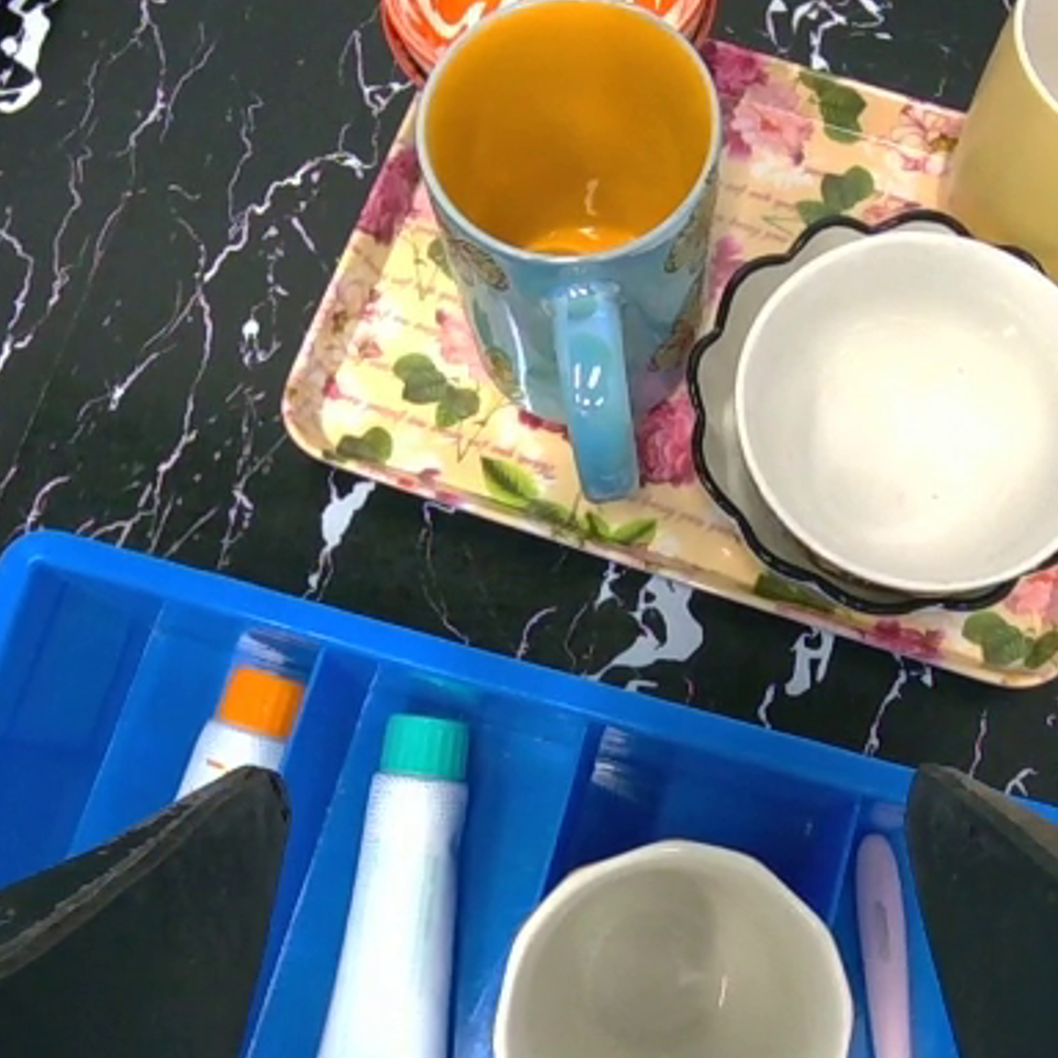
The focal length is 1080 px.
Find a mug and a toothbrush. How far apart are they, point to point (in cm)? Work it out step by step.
Mug: pixel (566, 122), depth ≈ 33.8 cm
Toothbrush: pixel (880, 880), depth ≈ 35.3 cm
Difference across the image ≈ 26.2 cm
Depth difference = 35.3 − 33.8 = 1.5 cm
Distance = √(difference across the image² + depth difference²) = √(26.2² + 1.5²) = 26.2 cm
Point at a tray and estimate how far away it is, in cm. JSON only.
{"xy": [84, 687], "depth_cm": 34.8}
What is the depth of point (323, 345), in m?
0.400
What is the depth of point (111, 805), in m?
0.368
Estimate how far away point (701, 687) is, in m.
0.384
